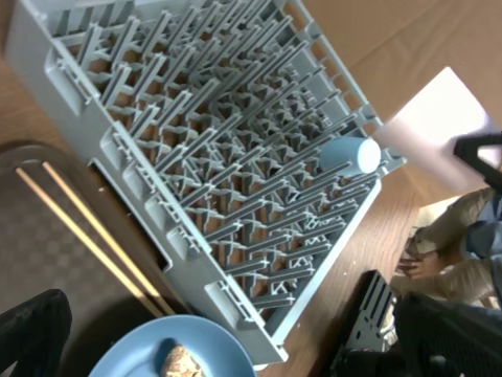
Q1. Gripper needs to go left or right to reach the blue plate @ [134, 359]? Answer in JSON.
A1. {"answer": "left"}

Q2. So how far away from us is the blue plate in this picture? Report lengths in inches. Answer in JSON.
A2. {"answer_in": 13.6}

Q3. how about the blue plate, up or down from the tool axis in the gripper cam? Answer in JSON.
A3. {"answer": "down"}

